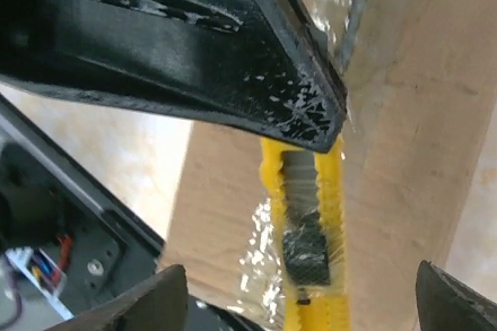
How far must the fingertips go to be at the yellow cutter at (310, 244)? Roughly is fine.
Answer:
14 mm
